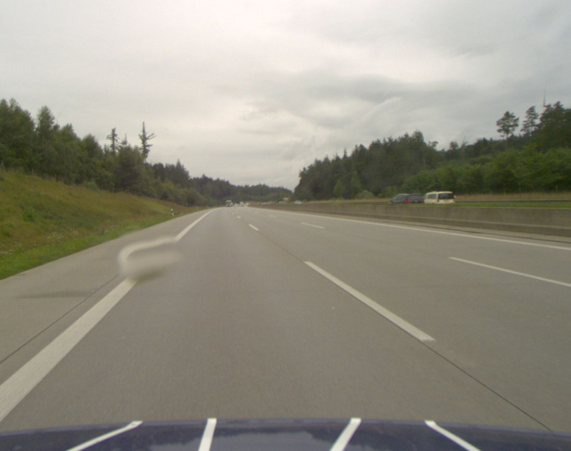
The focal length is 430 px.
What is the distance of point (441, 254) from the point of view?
41.4 ft

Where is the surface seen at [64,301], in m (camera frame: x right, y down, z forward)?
(-3.93, 1.34, 6.97)

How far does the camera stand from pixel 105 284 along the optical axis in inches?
336

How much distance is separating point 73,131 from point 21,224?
57.1 m

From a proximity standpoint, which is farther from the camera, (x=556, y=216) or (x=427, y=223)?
(x=427, y=223)

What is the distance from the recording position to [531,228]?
17.2 metres

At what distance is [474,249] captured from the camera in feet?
44.3

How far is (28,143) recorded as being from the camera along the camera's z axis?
51.5m

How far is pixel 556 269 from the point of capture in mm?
10153

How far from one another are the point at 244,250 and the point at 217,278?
16.1 ft

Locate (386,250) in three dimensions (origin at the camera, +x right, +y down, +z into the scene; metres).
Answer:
(2.87, 0.73, 13.76)

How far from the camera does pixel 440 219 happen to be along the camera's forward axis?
2344 cm

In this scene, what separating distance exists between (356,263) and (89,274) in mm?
6633

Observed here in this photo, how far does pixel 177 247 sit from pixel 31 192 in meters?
22.3

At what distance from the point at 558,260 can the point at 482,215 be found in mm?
8974

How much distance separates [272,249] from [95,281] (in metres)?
6.55

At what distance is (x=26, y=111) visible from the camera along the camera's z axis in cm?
5175

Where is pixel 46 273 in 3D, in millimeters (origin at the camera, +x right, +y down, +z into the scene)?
(-6053, 1218, 9820)

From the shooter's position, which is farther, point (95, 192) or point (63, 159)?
point (63, 159)

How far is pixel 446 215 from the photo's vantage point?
23.0 m

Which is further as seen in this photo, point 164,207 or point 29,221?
point 164,207

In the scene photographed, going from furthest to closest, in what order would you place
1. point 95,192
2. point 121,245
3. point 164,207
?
point 164,207 → point 95,192 → point 121,245

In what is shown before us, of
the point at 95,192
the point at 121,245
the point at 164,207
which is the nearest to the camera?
the point at 121,245
